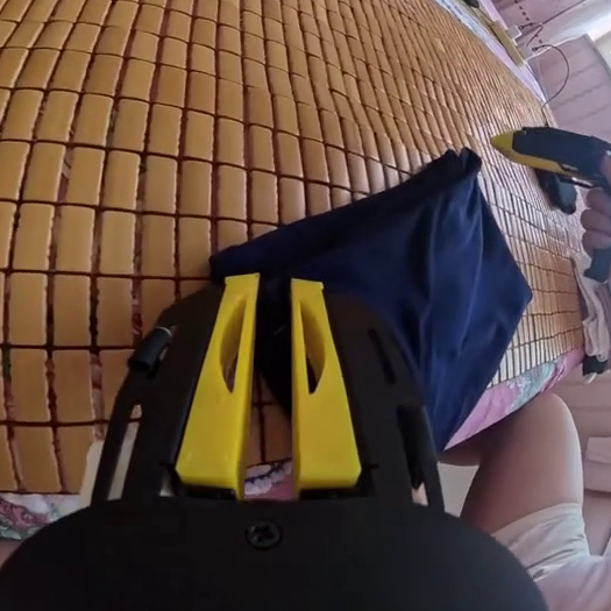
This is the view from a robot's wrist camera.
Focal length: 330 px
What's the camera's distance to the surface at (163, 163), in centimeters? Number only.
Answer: 24.3
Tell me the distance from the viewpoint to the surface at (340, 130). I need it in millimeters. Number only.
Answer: 361
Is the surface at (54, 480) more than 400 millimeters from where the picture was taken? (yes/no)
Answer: No.
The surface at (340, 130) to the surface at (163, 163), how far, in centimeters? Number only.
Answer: 22.3
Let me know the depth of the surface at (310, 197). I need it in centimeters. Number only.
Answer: 32.3
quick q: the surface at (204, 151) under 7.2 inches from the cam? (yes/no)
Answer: No.
